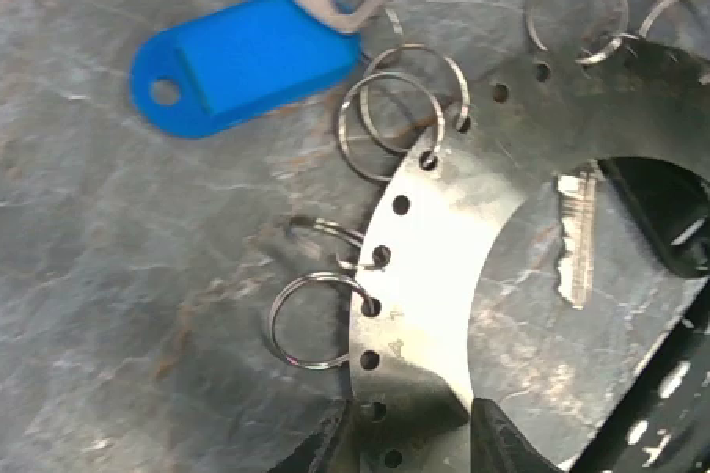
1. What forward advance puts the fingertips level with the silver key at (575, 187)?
about 5.1cm
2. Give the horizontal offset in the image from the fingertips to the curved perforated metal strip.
3.5cm to the right
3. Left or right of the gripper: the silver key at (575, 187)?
right
